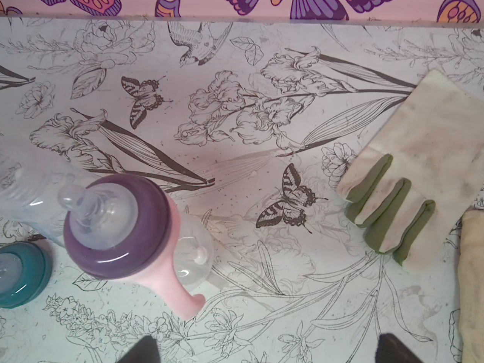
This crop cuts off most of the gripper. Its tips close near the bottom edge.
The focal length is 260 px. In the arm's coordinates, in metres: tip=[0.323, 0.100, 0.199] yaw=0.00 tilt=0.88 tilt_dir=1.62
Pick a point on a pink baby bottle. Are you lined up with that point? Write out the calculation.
Pink baby bottle: at (131, 240)
Going straight down, the gripper lands at: (277, 334)
Gap right in the picture ~ -0.086 m
Gap up in the picture ~ 0.052 m
Picture right, in the arm's axes = (cos(yaw), sin(yaw)) = (cos(0.00), sin(0.00)) = (1.000, 0.000)
Picture up, in the arm's axes = (-sin(yaw), cos(yaw)) = (0.000, 1.000)
Move = gap right * picture right + gap up * picture up = -0.086 * (1.000, 0.000) + 0.052 * (0.000, 1.000) = (-0.086, 0.052) m
Goal = tip + move = (0.323, 0.100) + (-0.086, 0.052) = (0.237, 0.152) m
Length of the move = sqrt((-0.086)**2 + 0.052**2) = 0.100 m
Lined up (within 0.02 m)? 0.100 >= 0.02, so no
